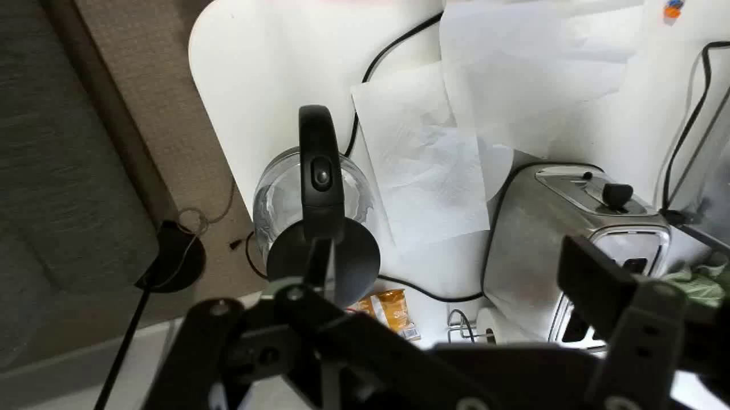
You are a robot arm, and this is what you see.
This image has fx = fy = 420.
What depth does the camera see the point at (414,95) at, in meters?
0.553 m
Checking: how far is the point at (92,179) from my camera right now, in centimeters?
85.7 cm
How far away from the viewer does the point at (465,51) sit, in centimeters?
53.7 cm
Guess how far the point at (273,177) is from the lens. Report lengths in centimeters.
52.9 cm
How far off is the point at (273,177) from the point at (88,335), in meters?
1.375 m
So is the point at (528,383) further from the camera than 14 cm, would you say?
No
